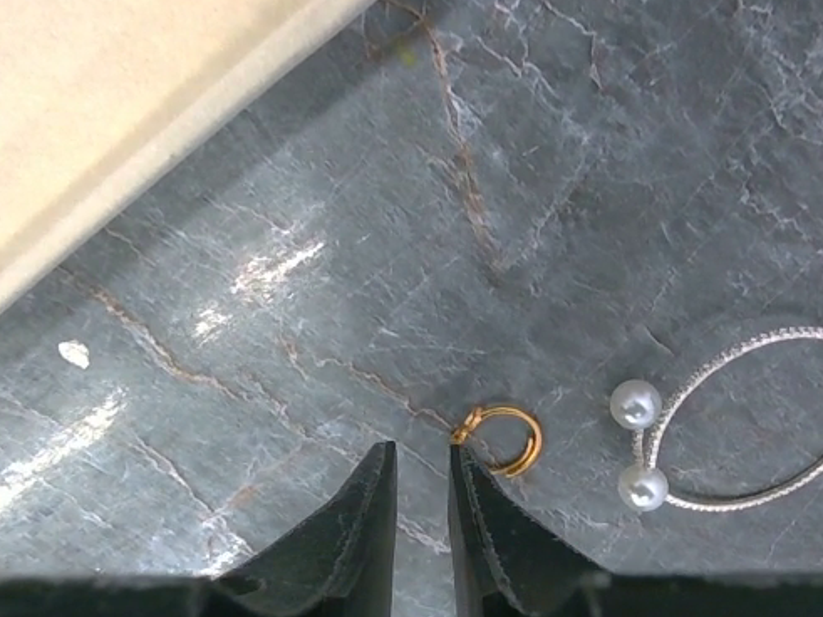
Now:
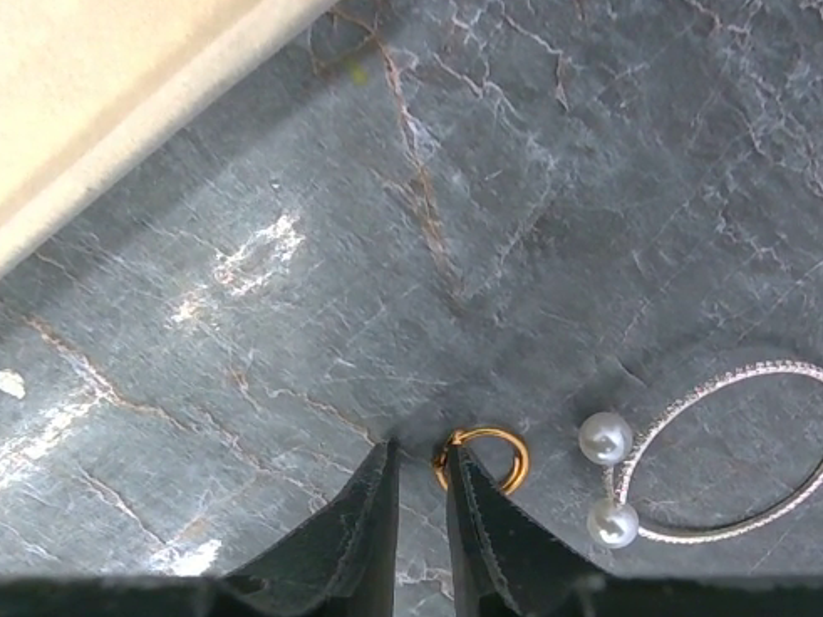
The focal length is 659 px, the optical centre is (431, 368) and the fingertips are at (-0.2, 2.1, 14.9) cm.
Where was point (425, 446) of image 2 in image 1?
[460, 415]
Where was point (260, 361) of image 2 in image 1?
[309, 331]
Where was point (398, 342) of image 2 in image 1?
[439, 312]
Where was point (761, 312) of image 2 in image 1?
[784, 281]
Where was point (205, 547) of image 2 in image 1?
[250, 515]
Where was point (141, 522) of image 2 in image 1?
[192, 490]
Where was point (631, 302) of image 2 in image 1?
[659, 272]
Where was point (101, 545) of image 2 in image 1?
[153, 513]
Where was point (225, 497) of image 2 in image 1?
[272, 465]
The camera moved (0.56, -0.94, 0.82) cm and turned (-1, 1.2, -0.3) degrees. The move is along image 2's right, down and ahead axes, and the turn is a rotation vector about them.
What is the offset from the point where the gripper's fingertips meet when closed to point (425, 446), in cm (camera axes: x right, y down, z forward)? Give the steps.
Same point in image 1: (460, 415)
Lens distortion: small
With the camera's turn undone = (460, 415) rotated by (1, -1.2, 0.3) degrees = (446, 404)
Shift in y = 404 - 446 = -42 px
Pixels from centre = 404 - 368 = 36 px
Depth = (focal length × move down - pixels from centre × move ahead) / shift = (659 × (-0.94) - 36 × 0.82) / (-42) = (-619.46 - 29.52) / (-42) = -648.98 / (-42) = 15.5 cm
Right of the camera = (x - centre x) × depth / focal length = (425 - 431) × 15.5 / 659 = -0.1 cm
Down from the camera = (y - centre y) × depth / focal length = (446 - 368) × 15.5 / 659 = 1.8 cm
Offset = (right, down, depth) - fingertips = (-0.1, 1.8, 15.5) - (-0.2, 2.1, 14.9) = (0.1, -0.3, 0.6) cm
Between the fingers? maybe
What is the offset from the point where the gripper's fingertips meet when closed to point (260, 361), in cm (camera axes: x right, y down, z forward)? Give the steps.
Same point in image 1: (309, 331)
Lens distortion: small
With the camera's turn undone = (309, 331) rotated by (1, -1.2, 0.3) degrees = (295, 319)
Shift in y = 319 - 361 = -42 px
Pixels from centre = 319 - 368 = -49 px
Depth = (focal length × move down - pixels from centre × move ahead) / shift = (659 × (-0.94) - (-49) × 0.82) / (-42) = (-619.46 - (-40.18)) / (-42) = -579.28 / (-42) = 13.8 cm
Right of the camera = (x - centre x) × depth / focal length = (260 - 431) × 13.8 / 659 = -3.6 cm
Down from the camera = (y - centre y) × depth / focal length = (361 - 368) × 13.8 / 659 = -0.1 cm
Offset = (right, down, depth) - fingertips = (-3.6, -0.1, 13.8) - (-0.2, 2.1, 14.9) = (-3.4, -2.2, -1.1) cm
Between the fingers? no
